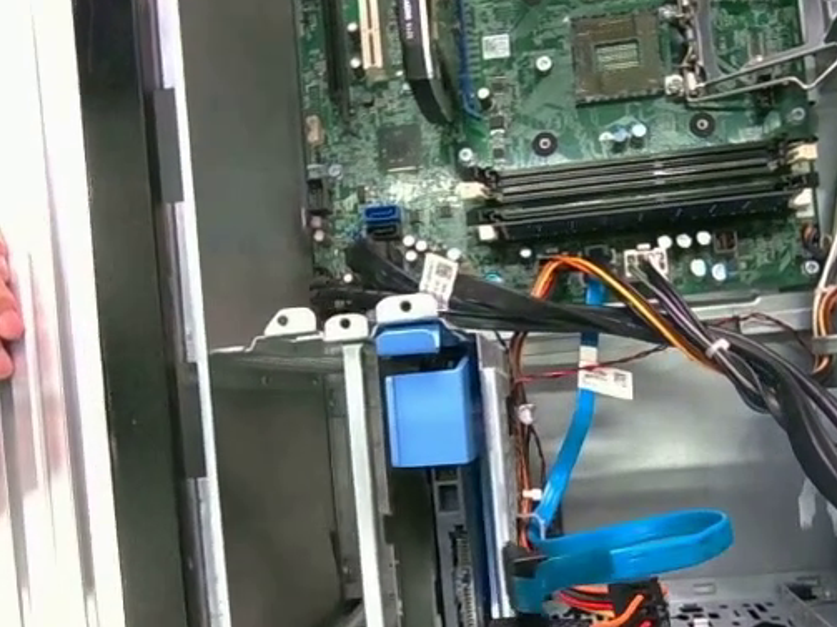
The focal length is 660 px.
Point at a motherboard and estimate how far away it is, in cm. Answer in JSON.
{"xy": [501, 130], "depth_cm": 32.4}
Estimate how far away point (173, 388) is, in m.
0.179
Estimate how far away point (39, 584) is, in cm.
37.2
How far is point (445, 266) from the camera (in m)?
0.251
